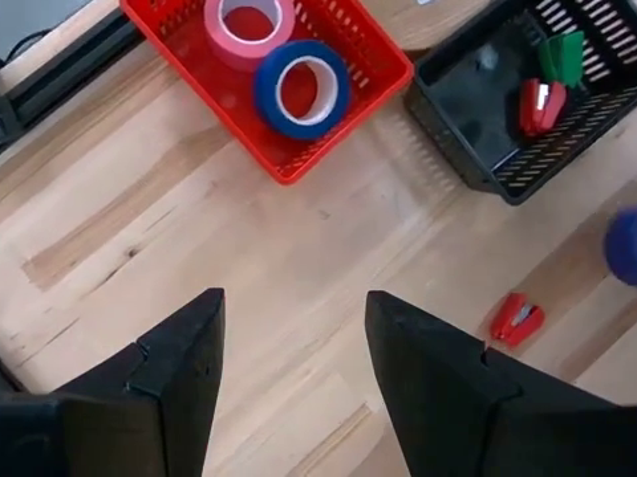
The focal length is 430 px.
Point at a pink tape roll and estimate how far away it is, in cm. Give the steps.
Position in the image: (243, 53)
Endpoints: (209, 35), (289, 35)
Size in pixels = 289 - 209 = 80 px
True size ≈ 5.5 cm
Depth = focal length × true size / size in pixels = 430 × 5.5 / 80 = 29.6 cm
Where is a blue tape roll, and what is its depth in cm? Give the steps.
Position in the image: (307, 52)
Endpoints: (268, 123), (336, 55)
Size in pixels = √((336 - 268)² + (123 - 55)²) = 96 px
True size ≈ 6.4 cm
Depth = focal length × true size / size in pixels = 430 × 6.4 / 96 = 28.7 cm
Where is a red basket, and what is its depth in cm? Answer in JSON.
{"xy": [333, 21], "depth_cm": 28.7}
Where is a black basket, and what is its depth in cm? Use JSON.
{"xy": [463, 94], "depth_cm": 32.5}
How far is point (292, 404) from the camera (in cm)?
31.0
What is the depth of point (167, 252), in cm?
30.6
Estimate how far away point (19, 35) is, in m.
1.12
